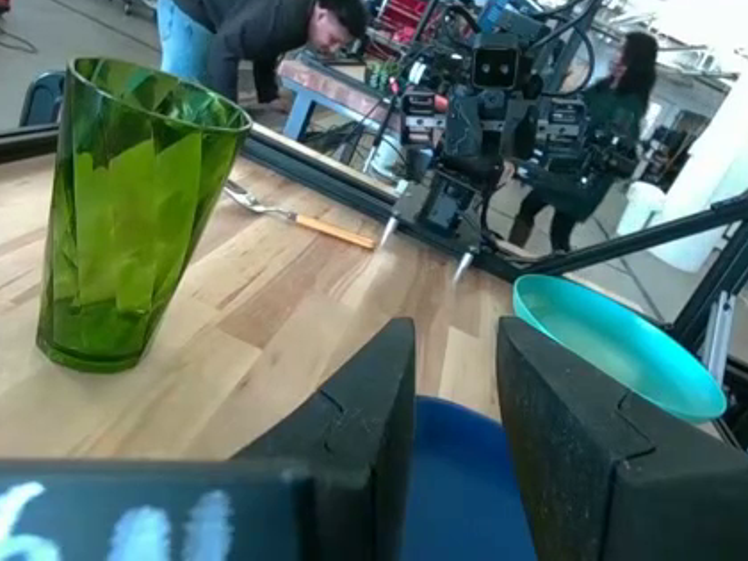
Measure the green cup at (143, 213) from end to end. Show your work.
Actual size ~ 17.2 cm
Edges: (123, 369), (162, 73)
Size in the image = sqrt((162 - 123)**2 + (369 - 73)**2) = 299 px
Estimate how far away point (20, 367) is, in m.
0.307
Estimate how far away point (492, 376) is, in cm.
52.2
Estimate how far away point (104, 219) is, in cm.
28.4
